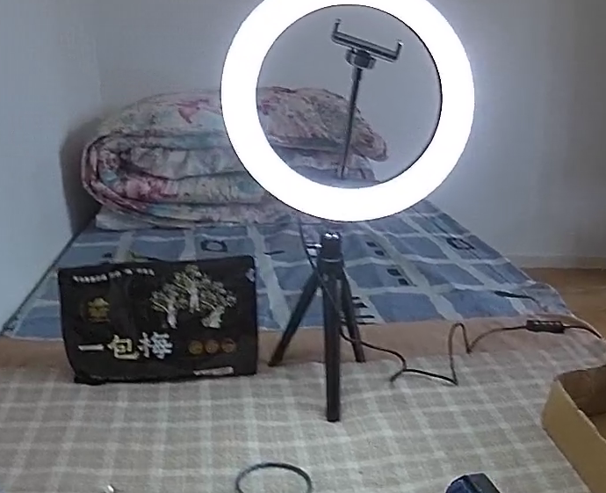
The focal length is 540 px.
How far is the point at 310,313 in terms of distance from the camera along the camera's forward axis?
868 mm

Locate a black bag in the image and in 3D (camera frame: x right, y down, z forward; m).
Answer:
[159, 317], at (-0.167, 0.082, 0.614)

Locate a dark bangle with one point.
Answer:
[273,484]

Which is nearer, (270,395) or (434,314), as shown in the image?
(270,395)

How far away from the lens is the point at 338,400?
1.935 ft

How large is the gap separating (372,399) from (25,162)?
768 millimetres

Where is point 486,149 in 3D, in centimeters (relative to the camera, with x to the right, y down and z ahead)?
(68.0, -36.4, 189.9)

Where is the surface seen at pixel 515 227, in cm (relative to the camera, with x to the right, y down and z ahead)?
(83.2, -9.4, 201.2)

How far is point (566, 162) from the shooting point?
1.96 metres

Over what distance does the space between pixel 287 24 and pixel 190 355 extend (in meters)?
0.39

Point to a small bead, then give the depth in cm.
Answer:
(109, 489), 43.5 cm

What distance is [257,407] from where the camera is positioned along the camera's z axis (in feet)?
1.93

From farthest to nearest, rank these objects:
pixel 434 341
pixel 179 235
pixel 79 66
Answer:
pixel 79 66, pixel 179 235, pixel 434 341

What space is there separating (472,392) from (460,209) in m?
1.41

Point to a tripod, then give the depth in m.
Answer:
[332,304], 0.597 m

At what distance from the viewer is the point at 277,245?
3.891 ft

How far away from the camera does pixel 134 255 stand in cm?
111.1

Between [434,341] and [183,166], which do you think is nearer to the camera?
[434,341]

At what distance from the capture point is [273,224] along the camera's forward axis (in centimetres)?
134.6

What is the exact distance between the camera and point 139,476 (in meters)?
0.46

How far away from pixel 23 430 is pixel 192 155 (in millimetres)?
866
